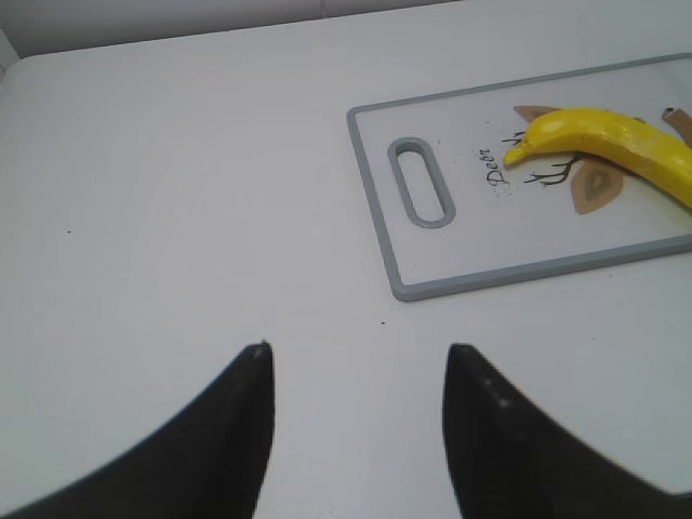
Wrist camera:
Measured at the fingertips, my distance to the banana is 39 cm.
